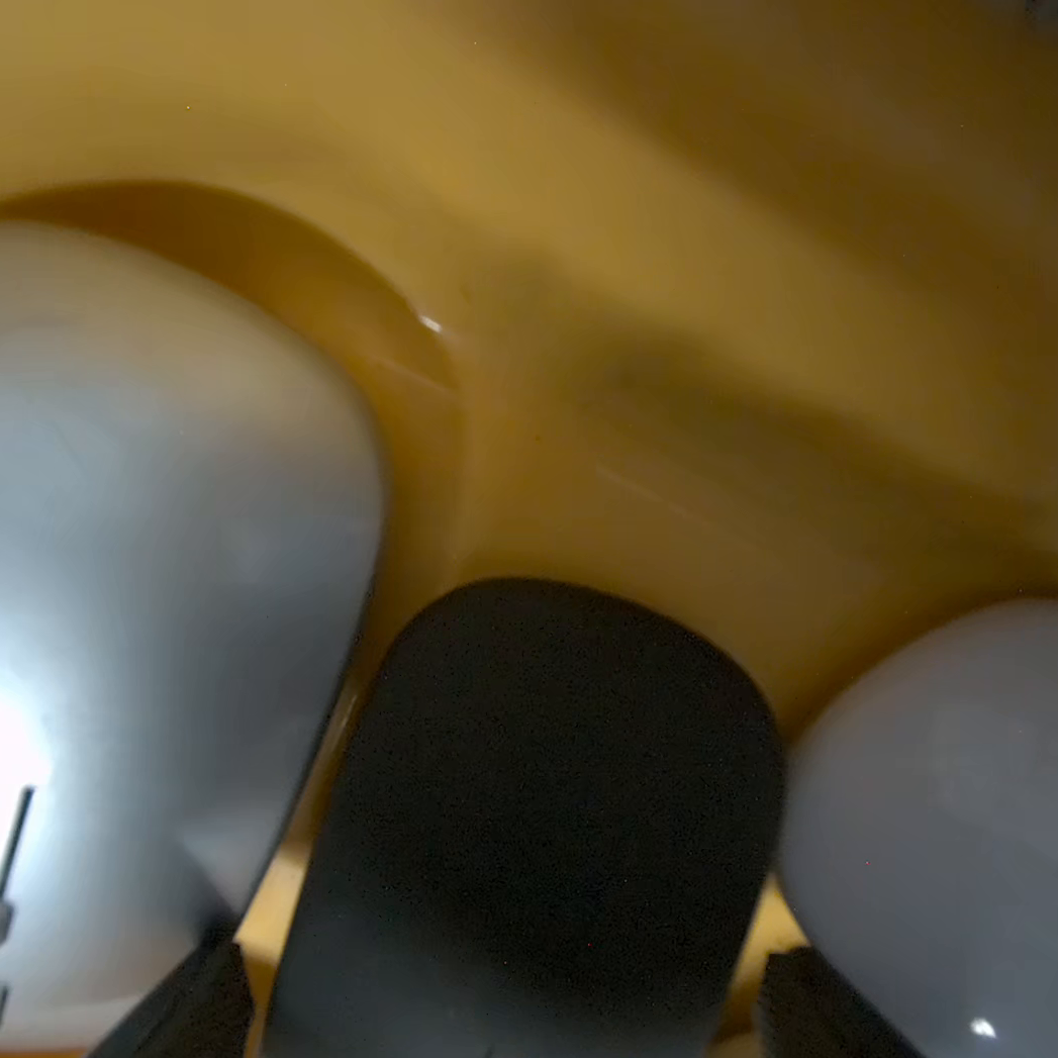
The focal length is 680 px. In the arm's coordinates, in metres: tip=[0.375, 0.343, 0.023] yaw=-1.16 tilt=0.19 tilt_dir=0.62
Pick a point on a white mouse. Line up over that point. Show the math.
White mouse: pixel (78, 523)
Spot straight below the gripper: (519, 984)
Error right in the picture ≈ -0.045 m
Error up in the picture ≈ 0.062 m
Picture right, in the arm's axes = (cos(yaw), sin(yaw)) = (cos(-1.16), sin(-1.16)) = (0.399, -0.917)
Picture up, in the arm's axes = (-sin(yaw), cos(yaw)) = (0.917, 0.399)
Move = error right * picture right + error up * picture up = -0.045 * (0.399, -0.917) + 0.062 * (0.917, 0.399) = (0.039, 0.066) m
Target = tip + move = (0.375, 0.343) + (0.039, 0.066) = (0.414, 0.409) m
Distance to move = sqrt(0.039^2 + 0.066^2) = 0.077 m
Lined up already (within 0.02 m)? 0.077 >= 0.02, so no
